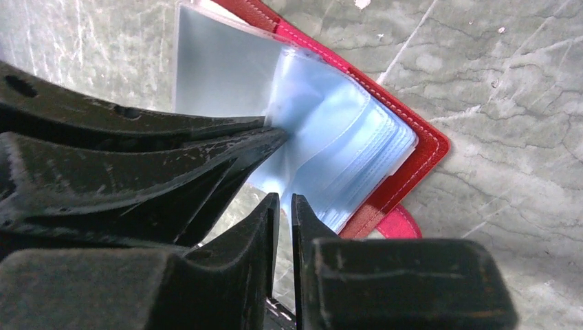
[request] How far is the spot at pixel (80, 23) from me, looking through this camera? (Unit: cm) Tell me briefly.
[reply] Roughly 29.4 cm from the viewpoint.
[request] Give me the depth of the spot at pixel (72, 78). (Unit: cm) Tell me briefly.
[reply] The camera is 35.3 cm from the spot at pixel (72, 78).
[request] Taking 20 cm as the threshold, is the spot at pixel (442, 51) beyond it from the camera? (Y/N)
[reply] N.
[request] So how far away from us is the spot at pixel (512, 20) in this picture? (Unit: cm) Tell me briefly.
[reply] Somewhere near 10.2 cm.
